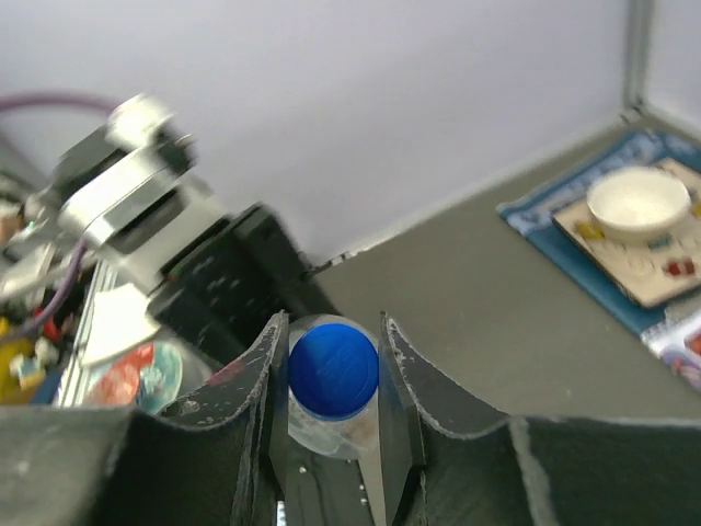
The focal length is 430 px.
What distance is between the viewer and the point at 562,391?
535 millimetres

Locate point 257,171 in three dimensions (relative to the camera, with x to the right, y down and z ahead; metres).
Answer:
(-0.162, -0.167, 0.755)

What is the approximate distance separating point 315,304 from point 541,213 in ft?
1.975

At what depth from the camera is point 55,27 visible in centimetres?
55.7

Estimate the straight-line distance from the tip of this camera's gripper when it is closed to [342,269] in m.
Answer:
0.678

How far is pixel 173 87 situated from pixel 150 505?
28.14 inches

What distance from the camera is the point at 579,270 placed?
24.56 inches

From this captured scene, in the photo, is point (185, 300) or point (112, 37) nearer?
point (185, 300)

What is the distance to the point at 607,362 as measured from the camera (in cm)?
53.6

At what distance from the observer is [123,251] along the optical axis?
19.9cm

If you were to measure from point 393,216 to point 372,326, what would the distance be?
0.878 ft

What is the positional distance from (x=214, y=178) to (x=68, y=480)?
0.764 m

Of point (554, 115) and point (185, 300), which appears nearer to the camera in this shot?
point (185, 300)

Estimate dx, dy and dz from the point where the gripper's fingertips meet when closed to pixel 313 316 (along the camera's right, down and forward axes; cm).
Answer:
(-1.6, 0.7, 8.3)

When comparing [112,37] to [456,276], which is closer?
[112,37]

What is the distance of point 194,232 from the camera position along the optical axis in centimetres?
21.9

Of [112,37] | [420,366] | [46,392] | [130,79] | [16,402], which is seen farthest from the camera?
[16,402]

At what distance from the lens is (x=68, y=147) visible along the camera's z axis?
655mm

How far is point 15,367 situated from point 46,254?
148.6 cm

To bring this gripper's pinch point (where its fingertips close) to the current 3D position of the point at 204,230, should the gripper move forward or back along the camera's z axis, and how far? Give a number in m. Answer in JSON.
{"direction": "forward", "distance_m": 0.073}

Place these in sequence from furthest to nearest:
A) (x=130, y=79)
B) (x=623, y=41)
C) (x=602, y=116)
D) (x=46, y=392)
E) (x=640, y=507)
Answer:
(x=46, y=392) → (x=602, y=116) → (x=623, y=41) → (x=130, y=79) → (x=640, y=507)

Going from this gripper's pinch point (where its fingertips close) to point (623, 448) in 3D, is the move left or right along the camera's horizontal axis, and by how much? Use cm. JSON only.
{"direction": "right", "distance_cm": 2.5}

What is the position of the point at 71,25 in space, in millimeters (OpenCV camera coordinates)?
(-367, -317, 559)

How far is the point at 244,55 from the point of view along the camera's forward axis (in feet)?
2.070

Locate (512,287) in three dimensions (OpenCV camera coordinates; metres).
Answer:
(0.248, 0.032, 0.657)

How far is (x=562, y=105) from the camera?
0.813 metres

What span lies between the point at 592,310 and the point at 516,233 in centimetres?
18.3
